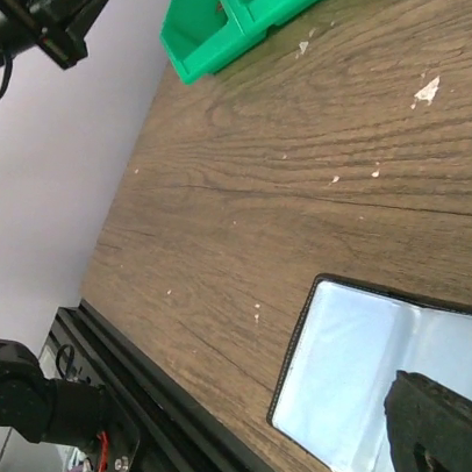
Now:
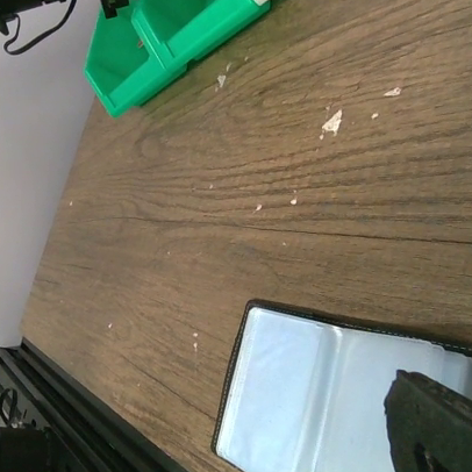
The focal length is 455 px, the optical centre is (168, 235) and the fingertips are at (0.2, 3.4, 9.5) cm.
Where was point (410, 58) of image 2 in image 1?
out of view
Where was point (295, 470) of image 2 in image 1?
[357, 448]
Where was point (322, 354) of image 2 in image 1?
[397, 333]
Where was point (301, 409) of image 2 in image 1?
[369, 387]
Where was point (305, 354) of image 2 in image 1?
[377, 332]
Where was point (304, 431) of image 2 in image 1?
[369, 411]
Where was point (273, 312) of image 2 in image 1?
[345, 287]
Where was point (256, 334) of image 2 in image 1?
[324, 308]
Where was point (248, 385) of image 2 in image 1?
[311, 359]
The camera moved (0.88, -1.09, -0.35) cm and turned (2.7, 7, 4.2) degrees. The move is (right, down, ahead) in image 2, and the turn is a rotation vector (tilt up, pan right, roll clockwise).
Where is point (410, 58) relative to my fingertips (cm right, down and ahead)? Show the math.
In image 1: out of view, so can't triangulate
Depth by eye ≈ 27.2 cm
Right of the camera ≈ 14.7 cm
Down from the camera ≈ -10.7 cm
From the fingertips = (right, down, depth) - fingertips = (14.7, -10.7, 27.2) - (0.2, 3.4, 9.5) = (14.5, -14.1, 17.7) cm
If I closed now, would that point be between the fingertips? no
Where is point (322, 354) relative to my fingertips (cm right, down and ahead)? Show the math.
In image 1: (397, 333)
Lens distortion: small
Corrected for the turn = (397, 333) rotated by (-2.7, -7, -4.2) degrees = (340, 335)
Disparity in y = 335 - 354 = -19 px
Pixels from centre = 335 - 235 = 100 px
Depth = (focal length · move down - pixels from centre · move ahead) / disparity = (455 · (-1.09) - 100 · (-0.35)) / (-19) = (-495.95 - (-35)) / (-19) = -460.95 / (-19) = 24.3 cm
Right of the camera = (x - centre x) · depth / focal length = (322 - 168) · 24.3 / 455 = 8.2 cm
Down from the camera = (y - centre y) · depth / focal length = (354 - 235) · 24.3 / 455 = 6.4 cm
From the fingertips = (right, down, depth) - fingertips = (8.2, 6.4, 24.3) - (0.2, 3.4, 9.5) = (8.0, 3.0, 14.8) cm
If I closed now, would that point be between the fingertips? no
